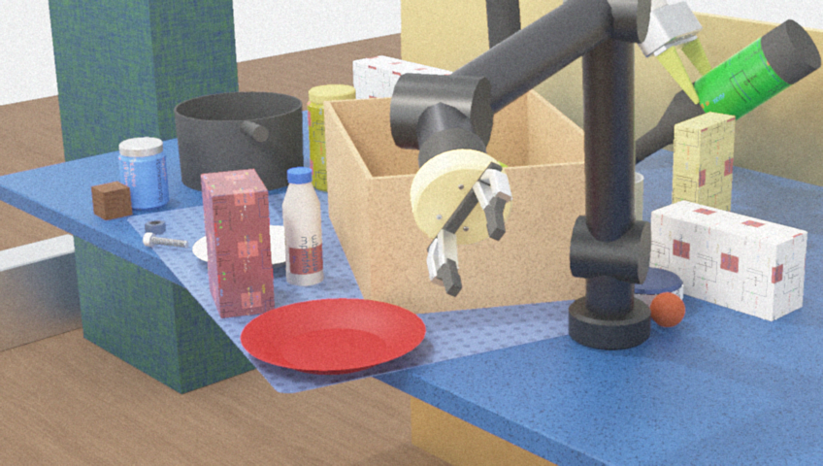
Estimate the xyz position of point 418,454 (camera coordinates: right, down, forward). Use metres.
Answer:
(0.016, 0.477, 3.012)

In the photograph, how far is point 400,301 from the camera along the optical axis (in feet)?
5.41

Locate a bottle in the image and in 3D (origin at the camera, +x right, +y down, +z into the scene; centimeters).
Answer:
[302, 230], at (-13.5, -0.3, 173.3)

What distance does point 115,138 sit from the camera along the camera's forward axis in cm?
327.9

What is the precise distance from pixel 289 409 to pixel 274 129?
49.09 inches

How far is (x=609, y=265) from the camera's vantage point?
1.52 meters

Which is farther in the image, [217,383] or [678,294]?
[217,383]

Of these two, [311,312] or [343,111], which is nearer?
[311,312]

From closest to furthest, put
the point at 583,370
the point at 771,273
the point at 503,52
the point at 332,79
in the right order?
1. the point at 503,52
2. the point at 583,370
3. the point at 771,273
4. the point at 332,79

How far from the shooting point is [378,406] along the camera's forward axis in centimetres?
324.4

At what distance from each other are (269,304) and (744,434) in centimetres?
59.5

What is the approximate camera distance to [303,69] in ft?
22.40

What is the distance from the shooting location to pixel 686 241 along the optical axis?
1.68m

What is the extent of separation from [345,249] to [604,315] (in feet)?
1.44

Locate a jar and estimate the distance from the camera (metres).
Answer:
[145,173], 2.049 metres

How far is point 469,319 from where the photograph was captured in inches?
64.46

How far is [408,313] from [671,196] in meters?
0.63

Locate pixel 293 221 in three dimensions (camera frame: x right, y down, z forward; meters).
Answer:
(-0.146, -0.014, 1.731)

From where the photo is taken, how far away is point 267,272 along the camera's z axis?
165.6 centimetres
